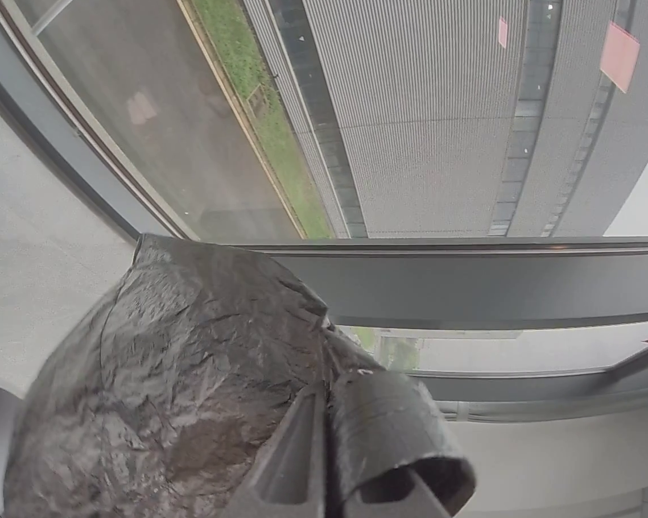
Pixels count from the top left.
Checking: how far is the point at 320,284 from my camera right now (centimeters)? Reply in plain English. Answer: The point at 320,284 appears at a camera distance of 60cm.
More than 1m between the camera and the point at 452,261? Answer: no
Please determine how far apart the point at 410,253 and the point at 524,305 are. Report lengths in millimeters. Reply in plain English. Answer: distance from the point at 410,253 to the point at 524,305 is roughly 241mm
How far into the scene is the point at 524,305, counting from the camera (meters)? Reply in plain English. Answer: Along the camera's viewing axis, the point at 524,305 is 0.48m out.
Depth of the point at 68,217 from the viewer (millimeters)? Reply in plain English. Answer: The point at 68,217 lies at roughly 466mm from the camera.
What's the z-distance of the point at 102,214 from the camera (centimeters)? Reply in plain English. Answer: From where the picture was taken, the point at 102,214 is about 54cm away.
